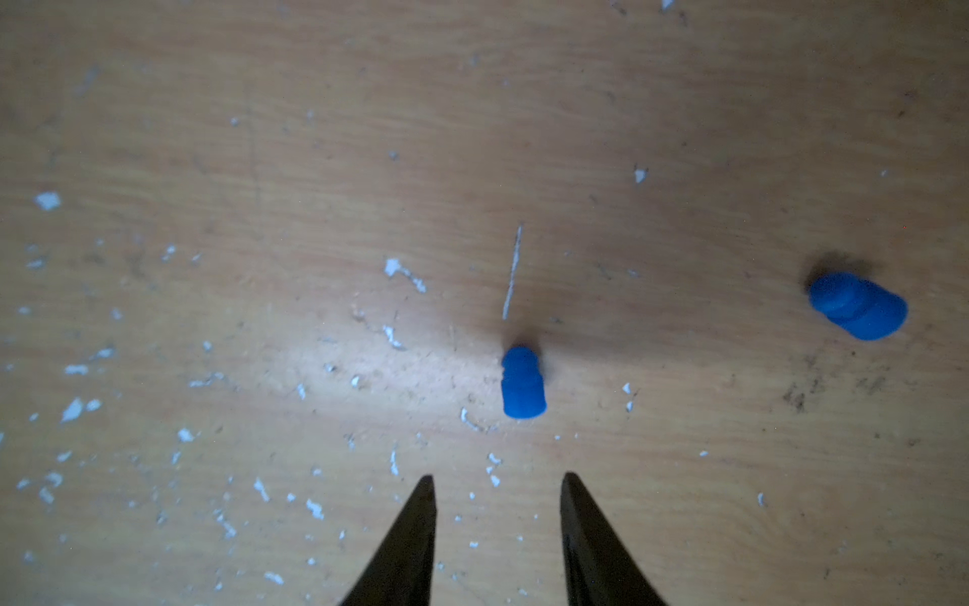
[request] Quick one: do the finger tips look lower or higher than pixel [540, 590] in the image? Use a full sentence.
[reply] The finger tips are higher in the image.
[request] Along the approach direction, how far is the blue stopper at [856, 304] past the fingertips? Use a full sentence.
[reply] Along where the gripper points, the separation between its tips and the blue stopper at [856, 304] is 0.030 metres.
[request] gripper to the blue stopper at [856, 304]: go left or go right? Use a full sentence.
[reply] To bring the tool in line with the blue stopper at [856, 304], nudge it right.
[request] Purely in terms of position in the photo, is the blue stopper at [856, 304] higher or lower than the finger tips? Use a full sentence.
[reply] In the photo, the blue stopper at [856, 304] appears higher than the finger tips.
